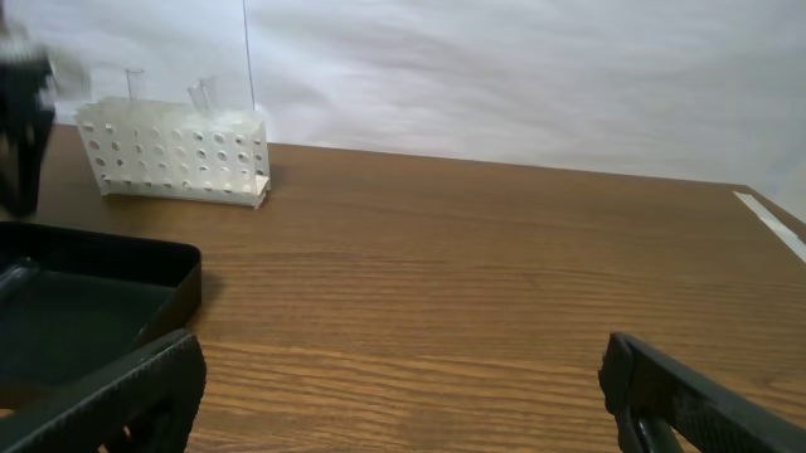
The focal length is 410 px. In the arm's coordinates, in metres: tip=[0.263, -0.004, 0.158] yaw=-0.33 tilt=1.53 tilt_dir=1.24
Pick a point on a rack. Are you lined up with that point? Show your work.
Rack: pixel (178, 151)
Going straight down, the gripper lands: below the image
Gap right in the image ≈ -0.235 m
Gap up in the image ≈ 0.340 m
Image right, in the arm's axes = (cos(yaw), sin(yaw)) = (cos(-0.33), sin(-0.33)) = (0.946, -0.324)
Image up, in the arm's axes = (-sin(yaw), cos(yaw)) = (0.324, 0.946)
Move = gap right × image right + gap up × image up = -0.235 × (0.946, -0.324) + 0.340 × (0.324, 0.946) = (-0.112, 0.398) m
Goal = tip + move = (0.263, -0.004) + (-0.112, 0.398) = (0.151, 0.394) m
Distance to move = √((-0.112)² + 0.398²) = 0.413 m
Lined up (within 0.02 m)? 0.413 ≥ 0.02, so no
